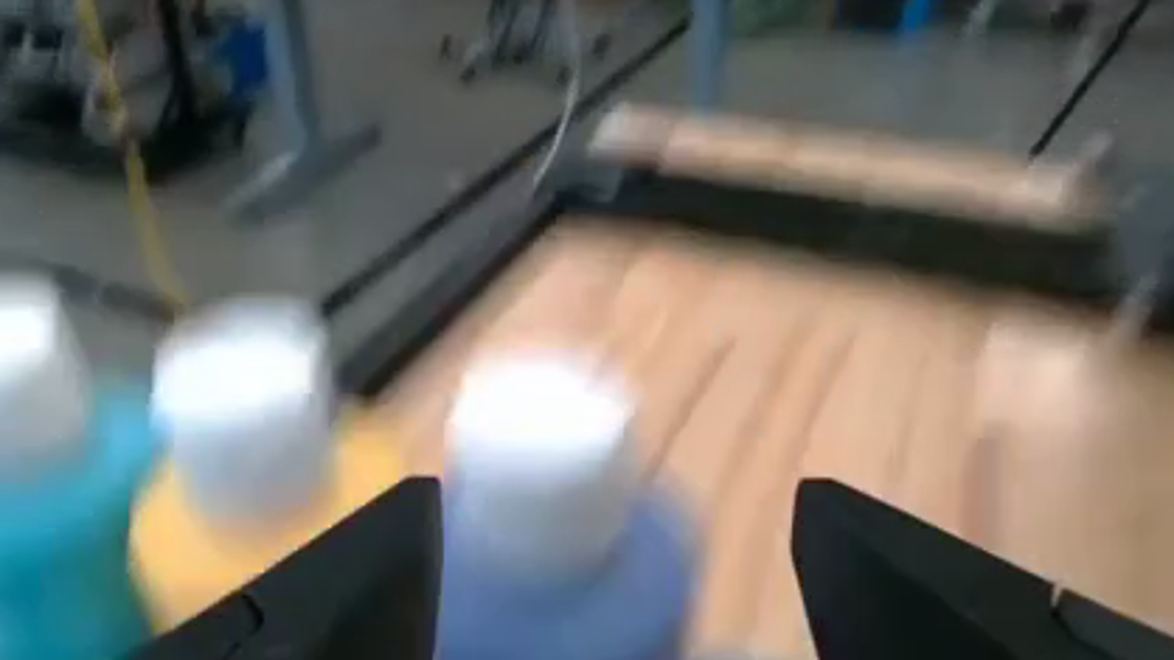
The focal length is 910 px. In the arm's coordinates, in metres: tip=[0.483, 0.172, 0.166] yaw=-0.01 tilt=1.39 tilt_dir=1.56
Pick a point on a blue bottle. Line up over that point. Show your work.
Blue bottle: at (549, 568)
Spot straight below the gripper: below the image
Offset right in the image ≈ -0.009 m
Offset up in the image ≈ 0.014 m
Image right, in the arm's axes = (cos(yaw), sin(yaw)) = (cos(-0.01), sin(-0.01)) = (1.000, -0.010)
Image up, in the arm's axes = (-sin(yaw), cos(yaw)) = (0.010, 1.000)
Move = offset right · image right + offset up · image up = -0.009 · (1.000, -0.010) + 0.014 · (0.010, 1.000) = (-0.009, 0.014) m
Goal = tip + move = (0.483, 0.172) + (-0.009, 0.014) = (0.474, 0.186) m
Length of the move = √((-0.009)² + 0.014²) = 0.017 m
Lined up already (within 0.02 m)? 0.017 < 0.02, so yes
